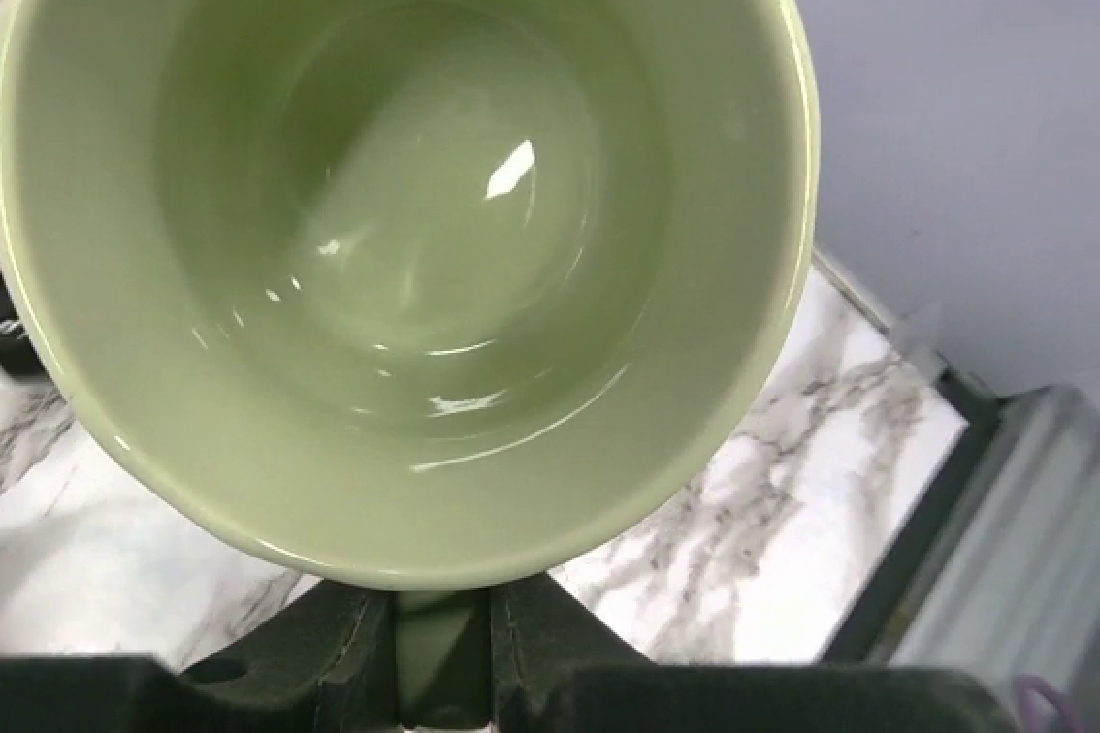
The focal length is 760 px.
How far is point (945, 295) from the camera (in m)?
0.43
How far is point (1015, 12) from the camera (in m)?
0.32
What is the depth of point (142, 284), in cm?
11.3
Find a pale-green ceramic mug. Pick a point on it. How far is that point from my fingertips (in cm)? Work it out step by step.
Where the fingertips would meet: at (451, 530), depth ≈ 14.9 cm
Pale-green ceramic mug: at (404, 258), depth ≈ 15.1 cm
Ahead = object depth - fingertip depth = 15.1 - 14.9 = 0.2 cm
Right of the fingertips ≈ -1.0 cm
Down from the fingertips ≈ -5.4 cm
Total distance = sqrt(ahead^2 + right^2 + down^2) = sqrt(0.2^2 + (-1.0)^2 + (-5.4)^2) = 5.5 cm
